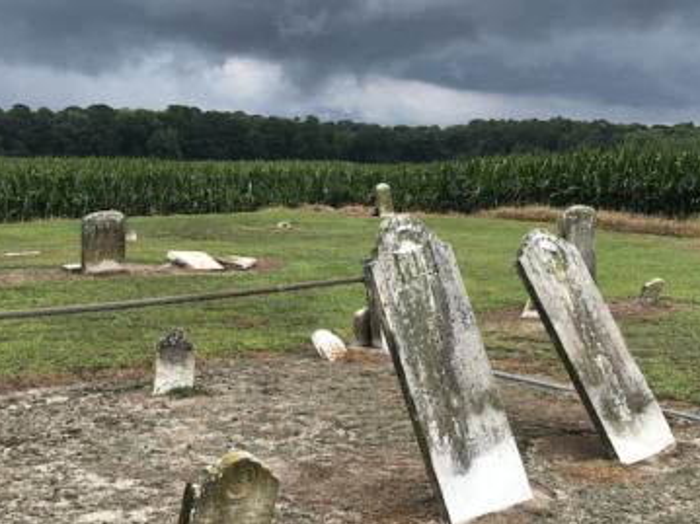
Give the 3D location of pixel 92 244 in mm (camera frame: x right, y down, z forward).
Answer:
(-3442, -235, 11129)

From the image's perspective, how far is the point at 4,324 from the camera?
8124 mm

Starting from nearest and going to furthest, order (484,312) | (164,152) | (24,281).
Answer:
1. (484,312)
2. (24,281)
3. (164,152)

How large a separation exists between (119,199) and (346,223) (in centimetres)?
723

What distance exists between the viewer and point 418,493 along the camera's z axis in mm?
3500

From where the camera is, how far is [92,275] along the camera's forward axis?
11.1 metres

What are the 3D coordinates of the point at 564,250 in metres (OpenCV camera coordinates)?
(1.10, -0.06, 4.14)

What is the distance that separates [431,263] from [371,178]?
27.7m

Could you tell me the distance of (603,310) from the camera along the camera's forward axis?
421cm

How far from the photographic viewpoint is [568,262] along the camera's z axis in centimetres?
412

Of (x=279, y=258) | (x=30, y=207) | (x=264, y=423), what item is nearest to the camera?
(x=264, y=423)

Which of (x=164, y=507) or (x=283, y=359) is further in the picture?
(x=283, y=359)

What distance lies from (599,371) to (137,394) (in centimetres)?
286

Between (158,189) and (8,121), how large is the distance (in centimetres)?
6111

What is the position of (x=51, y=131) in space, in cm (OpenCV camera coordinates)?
(-2682, -1177, 7499)

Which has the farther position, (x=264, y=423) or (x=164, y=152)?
(x=164, y=152)

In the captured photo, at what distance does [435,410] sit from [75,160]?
32.6 m

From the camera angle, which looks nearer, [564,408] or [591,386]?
[591,386]

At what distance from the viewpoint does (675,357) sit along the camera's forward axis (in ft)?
20.9

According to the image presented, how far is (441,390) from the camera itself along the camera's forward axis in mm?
3373

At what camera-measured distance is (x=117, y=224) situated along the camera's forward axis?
37.3ft

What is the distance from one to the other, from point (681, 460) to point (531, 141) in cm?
4535

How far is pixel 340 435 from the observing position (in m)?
4.37
